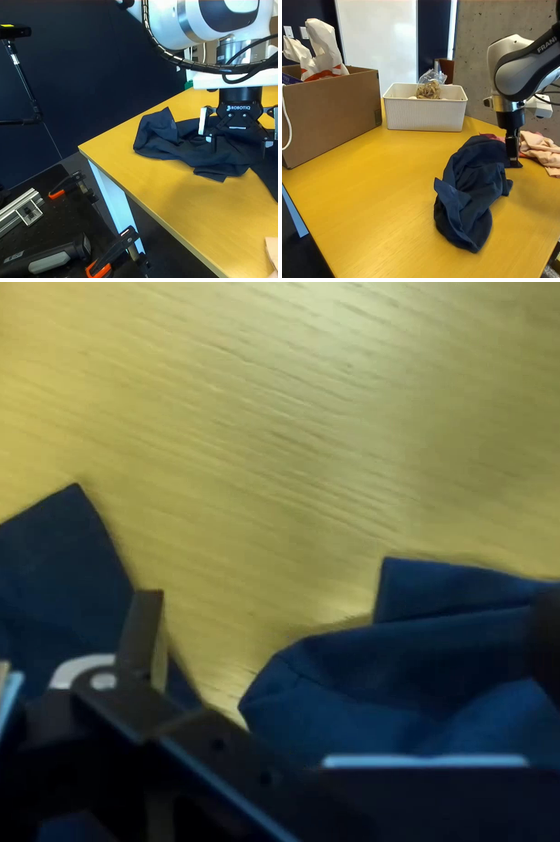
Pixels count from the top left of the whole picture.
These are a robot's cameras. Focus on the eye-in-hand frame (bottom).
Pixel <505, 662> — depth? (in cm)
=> 23.9 centimetres.
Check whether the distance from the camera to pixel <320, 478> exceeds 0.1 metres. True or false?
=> True.
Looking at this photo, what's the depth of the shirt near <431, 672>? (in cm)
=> 23.8 centimetres.
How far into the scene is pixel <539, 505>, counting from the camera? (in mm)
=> 244 millimetres.
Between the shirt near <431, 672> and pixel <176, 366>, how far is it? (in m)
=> 0.140 metres.
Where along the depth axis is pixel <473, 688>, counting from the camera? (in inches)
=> 9.5 inches.
